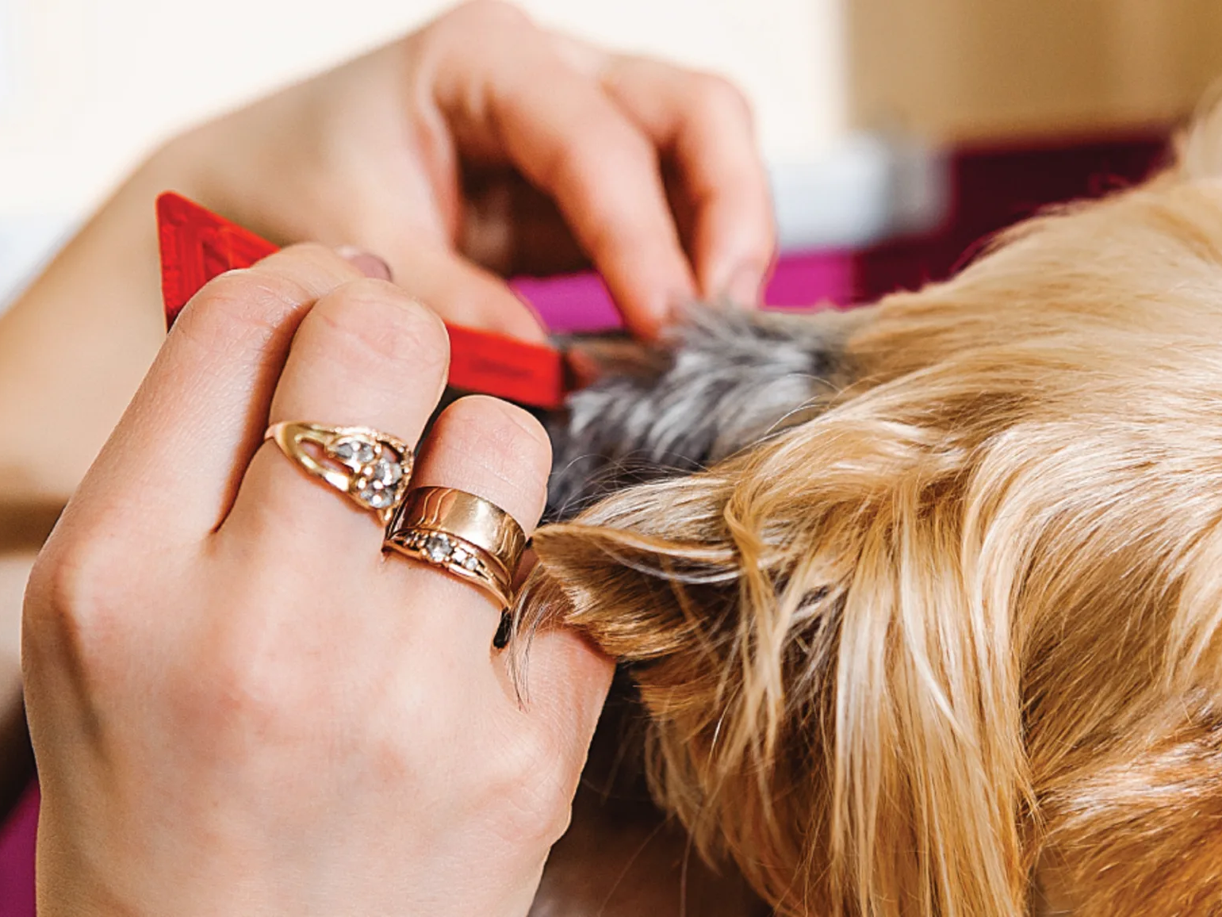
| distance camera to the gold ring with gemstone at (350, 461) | 23 cm. |
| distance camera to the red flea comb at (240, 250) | 27 cm. |
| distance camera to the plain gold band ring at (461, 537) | 24 cm. |
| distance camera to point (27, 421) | 35 cm. |
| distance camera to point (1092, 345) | 30 cm. |
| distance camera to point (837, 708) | 28 cm. |
